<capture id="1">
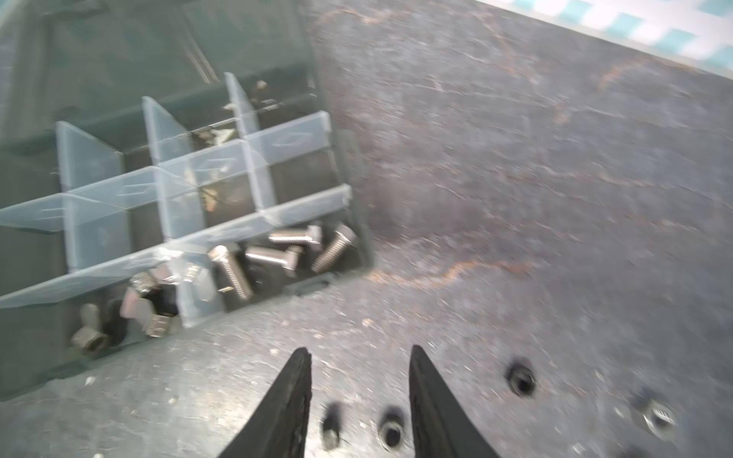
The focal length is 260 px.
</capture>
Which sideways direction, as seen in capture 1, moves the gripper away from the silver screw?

right

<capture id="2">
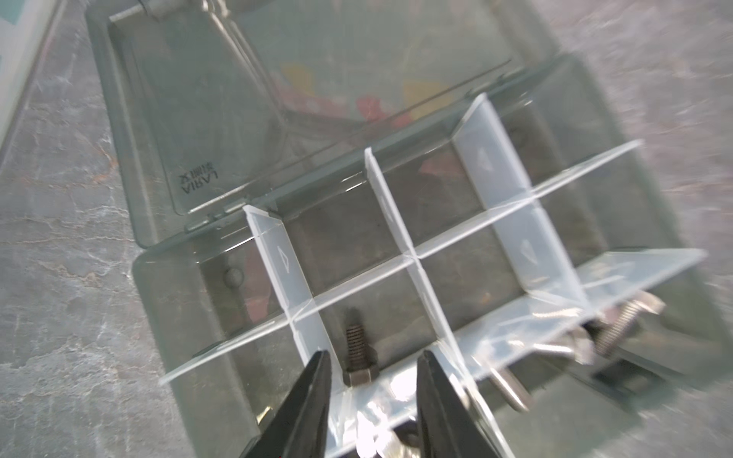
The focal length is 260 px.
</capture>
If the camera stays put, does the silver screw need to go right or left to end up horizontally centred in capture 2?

left

